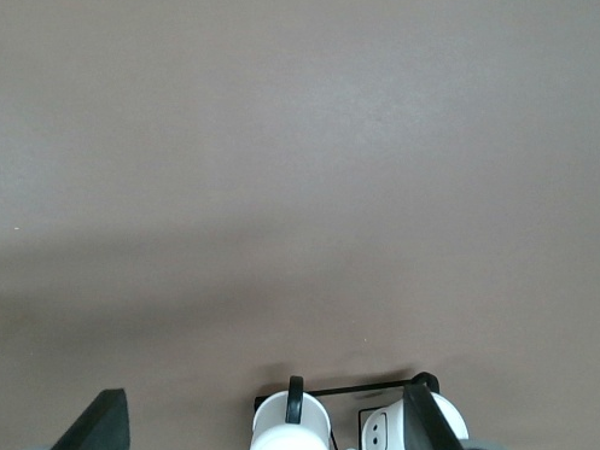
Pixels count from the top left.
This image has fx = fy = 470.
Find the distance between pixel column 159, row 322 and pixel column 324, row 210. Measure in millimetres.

About 264 millimeters

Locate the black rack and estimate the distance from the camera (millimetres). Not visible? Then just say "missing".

column 344, row 390, 635 millimeters

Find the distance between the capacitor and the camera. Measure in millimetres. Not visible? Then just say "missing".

missing

